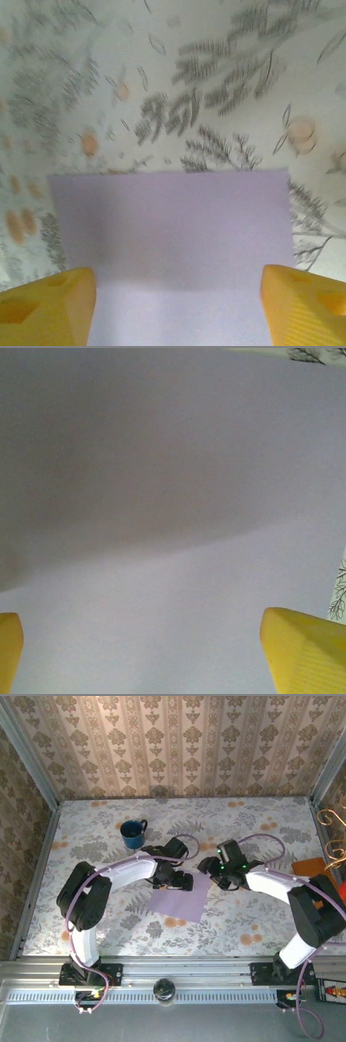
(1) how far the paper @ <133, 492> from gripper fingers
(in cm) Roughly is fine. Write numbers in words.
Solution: five centimetres
